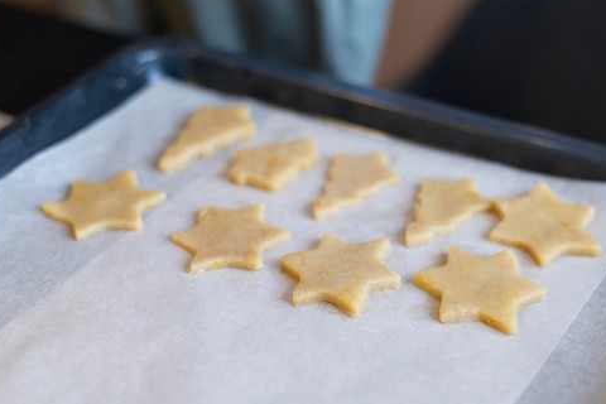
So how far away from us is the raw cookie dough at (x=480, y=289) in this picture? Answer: About 65.3 centimetres
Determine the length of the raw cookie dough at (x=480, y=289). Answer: About 6.3 centimetres
